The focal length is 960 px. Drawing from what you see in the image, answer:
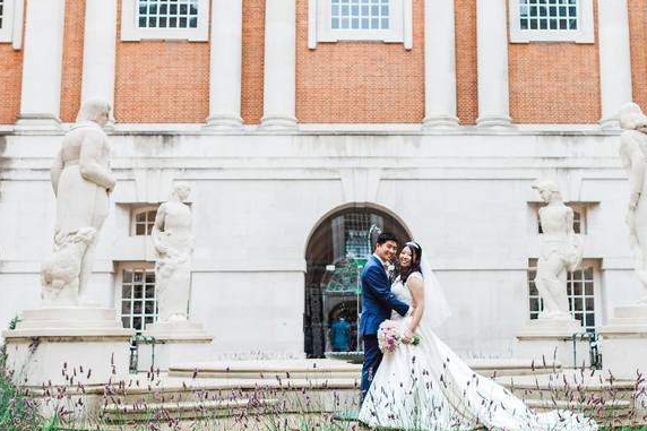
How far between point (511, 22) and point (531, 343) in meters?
11.8

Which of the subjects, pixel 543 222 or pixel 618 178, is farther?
pixel 618 178

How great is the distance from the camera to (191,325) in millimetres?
18449

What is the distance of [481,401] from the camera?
9.99 meters

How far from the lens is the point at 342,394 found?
12.1 metres

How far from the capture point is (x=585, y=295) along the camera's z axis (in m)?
25.1

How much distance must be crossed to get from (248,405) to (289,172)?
15.8 metres

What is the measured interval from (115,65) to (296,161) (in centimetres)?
592

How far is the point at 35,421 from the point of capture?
10.0 meters

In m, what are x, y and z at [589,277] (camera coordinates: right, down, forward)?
(7.10, 1.66, 25.27)

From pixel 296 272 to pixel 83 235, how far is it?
1255 cm

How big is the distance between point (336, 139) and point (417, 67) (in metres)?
3.46

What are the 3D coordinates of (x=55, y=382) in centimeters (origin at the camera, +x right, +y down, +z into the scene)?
(-318, 199, 1172)

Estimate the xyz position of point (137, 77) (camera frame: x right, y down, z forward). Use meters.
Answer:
(-5.11, -3.80, 26.53)

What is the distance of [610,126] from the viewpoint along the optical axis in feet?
82.9

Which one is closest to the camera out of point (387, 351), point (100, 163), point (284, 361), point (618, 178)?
point (387, 351)

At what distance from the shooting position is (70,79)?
2652 cm

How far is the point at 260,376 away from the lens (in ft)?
45.7

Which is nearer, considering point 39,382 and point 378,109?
point 39,382

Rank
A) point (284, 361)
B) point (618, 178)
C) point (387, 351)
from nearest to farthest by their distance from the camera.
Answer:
1. point (387, 351)
2. point (284, 361)
3. point (618, 178)

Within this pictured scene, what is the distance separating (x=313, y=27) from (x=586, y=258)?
9.70 m

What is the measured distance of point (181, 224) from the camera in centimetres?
1833

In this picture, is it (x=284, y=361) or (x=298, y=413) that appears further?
(x=284, y=361)
